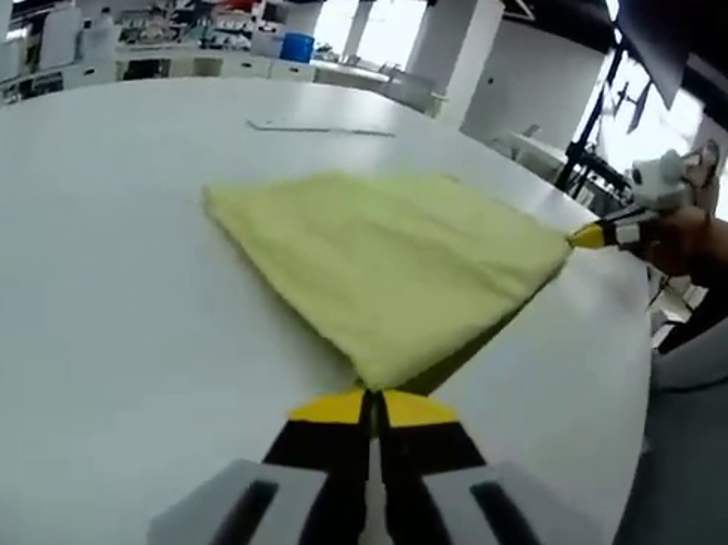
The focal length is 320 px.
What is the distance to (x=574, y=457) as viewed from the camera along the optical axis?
134mm

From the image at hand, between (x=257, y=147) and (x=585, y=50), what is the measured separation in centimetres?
547.5

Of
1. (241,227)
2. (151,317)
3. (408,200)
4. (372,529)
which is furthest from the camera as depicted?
(408,200)

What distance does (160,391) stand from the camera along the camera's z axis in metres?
0.113

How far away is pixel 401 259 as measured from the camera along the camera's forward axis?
9.28 inches

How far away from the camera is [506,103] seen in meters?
4.250

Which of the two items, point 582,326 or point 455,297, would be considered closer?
point 455,297

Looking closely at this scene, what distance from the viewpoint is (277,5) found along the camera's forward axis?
3456 millimetres

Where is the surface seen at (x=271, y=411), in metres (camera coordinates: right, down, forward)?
(-0.041, 0.062, 0.127)

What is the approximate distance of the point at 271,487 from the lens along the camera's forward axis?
0.194 feet

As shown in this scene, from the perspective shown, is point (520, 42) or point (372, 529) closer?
point (372, 529)

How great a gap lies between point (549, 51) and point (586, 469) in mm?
5623

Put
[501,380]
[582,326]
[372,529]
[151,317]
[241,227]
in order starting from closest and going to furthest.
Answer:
[372,529], [151,317], [501,380], [241,227], [582,326]

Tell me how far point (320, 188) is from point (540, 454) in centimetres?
27.9

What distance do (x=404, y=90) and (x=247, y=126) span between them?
2.769 meters

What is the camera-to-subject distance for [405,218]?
0.936ft

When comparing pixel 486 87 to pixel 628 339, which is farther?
pixel 486 87

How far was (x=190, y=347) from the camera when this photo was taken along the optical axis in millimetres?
137

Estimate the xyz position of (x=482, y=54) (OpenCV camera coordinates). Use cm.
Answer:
(171.2, -315.7, 355.4)

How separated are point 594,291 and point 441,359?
27.2 cm

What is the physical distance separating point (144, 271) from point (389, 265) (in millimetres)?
167

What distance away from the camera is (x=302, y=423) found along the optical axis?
9.0 cm

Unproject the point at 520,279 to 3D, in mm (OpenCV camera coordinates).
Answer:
(141, 8, 259)
